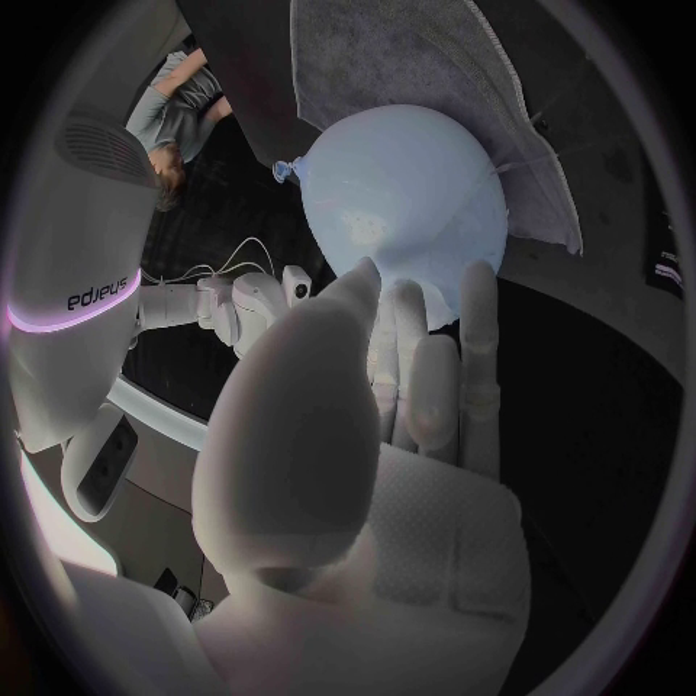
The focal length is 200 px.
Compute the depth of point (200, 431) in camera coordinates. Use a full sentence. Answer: In camera coordinates, point (200, 431) has a depth of 126.7 centimeters.
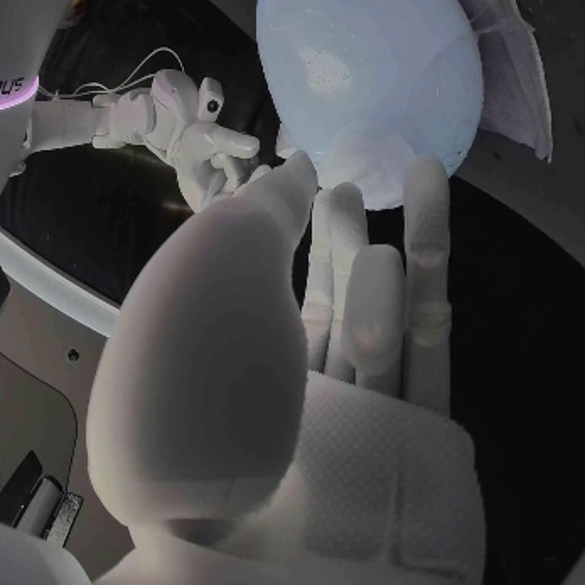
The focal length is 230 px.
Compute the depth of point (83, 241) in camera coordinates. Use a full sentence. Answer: In camera coordinates, point (83, 241) has a depth of 104.1 centimeters.
